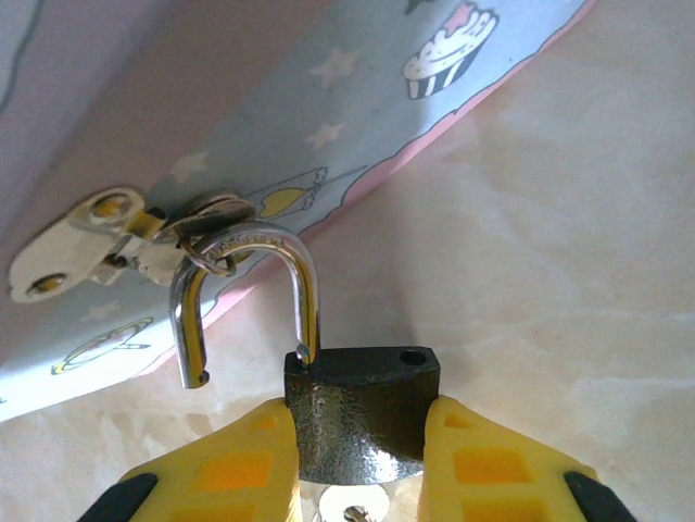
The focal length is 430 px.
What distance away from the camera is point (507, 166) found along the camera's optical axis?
9.1 centimetres

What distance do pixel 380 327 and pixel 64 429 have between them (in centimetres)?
13.8

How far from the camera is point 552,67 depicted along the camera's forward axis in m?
0.087

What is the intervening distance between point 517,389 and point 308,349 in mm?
46

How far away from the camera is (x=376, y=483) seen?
61 millimetres

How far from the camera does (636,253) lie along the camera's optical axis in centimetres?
8.2

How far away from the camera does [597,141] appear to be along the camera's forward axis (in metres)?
0.084

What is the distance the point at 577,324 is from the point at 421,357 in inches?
1.29

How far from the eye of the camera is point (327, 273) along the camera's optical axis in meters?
0.111

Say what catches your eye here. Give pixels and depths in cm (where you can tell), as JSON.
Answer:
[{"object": "pale hasp", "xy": [81, 245]}, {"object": "silvery key", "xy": [353, 506]}, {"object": "small dark padlock", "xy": [364, 397], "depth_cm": 8.5}]

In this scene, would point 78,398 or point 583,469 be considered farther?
point 78,398

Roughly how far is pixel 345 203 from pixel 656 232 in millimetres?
64

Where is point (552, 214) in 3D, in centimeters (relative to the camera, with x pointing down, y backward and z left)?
(-1.1, -8.8, -4.2)

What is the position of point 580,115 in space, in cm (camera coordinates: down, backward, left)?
(-3.0, -8.5, -4.7)

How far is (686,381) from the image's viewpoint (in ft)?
0.263

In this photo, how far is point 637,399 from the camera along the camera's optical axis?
0.083 m

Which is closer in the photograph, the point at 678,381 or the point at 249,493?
the point at 249,493

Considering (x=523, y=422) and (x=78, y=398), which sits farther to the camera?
(x=78, y=398)
